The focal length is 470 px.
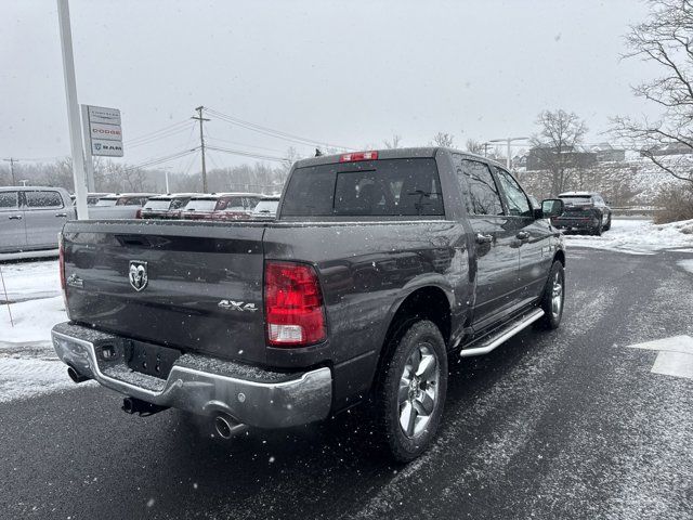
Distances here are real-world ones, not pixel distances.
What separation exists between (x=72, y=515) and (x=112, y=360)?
79 centimetres

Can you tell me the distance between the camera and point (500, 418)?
3416mm

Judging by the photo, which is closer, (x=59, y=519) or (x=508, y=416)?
(x=59, y=519)

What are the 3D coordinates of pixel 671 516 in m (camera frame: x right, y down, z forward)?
(1.61, 1.26, 2.33)

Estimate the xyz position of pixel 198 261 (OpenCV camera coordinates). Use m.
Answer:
(-0.72, 0.01, 2.30)

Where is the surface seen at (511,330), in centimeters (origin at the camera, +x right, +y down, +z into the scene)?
(145, 62, 416)

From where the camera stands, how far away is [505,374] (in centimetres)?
433

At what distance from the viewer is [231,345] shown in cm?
225

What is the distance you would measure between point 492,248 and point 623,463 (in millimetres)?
1709

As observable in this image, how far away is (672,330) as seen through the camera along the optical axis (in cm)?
569

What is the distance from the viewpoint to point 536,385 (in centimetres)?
406

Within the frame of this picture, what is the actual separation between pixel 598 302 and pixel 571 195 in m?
13.4

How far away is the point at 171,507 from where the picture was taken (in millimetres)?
2445

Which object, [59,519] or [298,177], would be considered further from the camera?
[298,177]

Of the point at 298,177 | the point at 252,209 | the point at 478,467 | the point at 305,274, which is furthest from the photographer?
the point at 252,209

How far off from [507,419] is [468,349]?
21.9 inches

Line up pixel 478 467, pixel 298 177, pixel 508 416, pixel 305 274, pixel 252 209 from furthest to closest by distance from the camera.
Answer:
pixel 252 209, pixel 298 177, pixel 508 416, pixel 478 467, pixel 305 274

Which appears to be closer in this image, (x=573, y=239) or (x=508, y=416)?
(x=508, y=416)

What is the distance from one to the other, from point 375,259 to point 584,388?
261cm

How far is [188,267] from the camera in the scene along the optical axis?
7.68ft

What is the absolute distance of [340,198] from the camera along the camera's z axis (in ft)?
13.0

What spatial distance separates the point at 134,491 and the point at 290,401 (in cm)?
123

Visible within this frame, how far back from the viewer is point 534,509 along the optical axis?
2400mm
